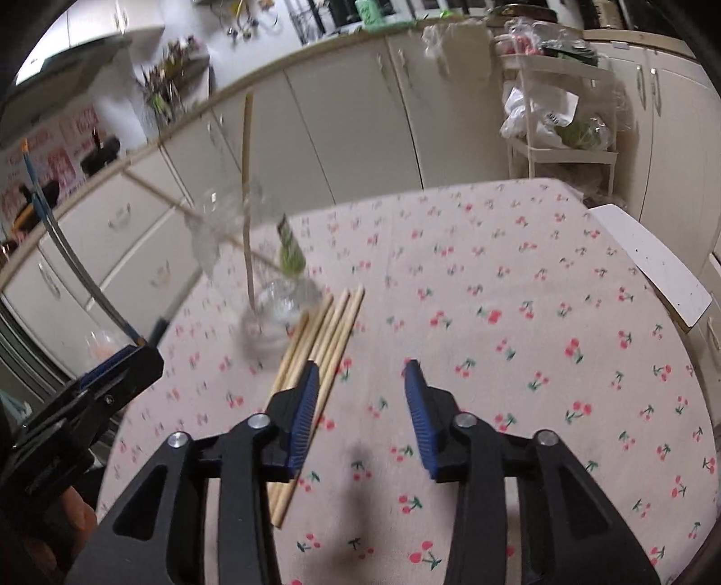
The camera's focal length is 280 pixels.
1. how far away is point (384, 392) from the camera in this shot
6.5 in, roughly.
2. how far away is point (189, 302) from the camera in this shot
12.1 in, roughly.
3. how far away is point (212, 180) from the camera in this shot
42.5 in, roughly.
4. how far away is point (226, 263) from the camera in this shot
7.4 in, roughly.
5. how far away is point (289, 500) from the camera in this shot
5.0 in, roughly.
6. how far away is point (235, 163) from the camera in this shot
39.7 in, roughly.
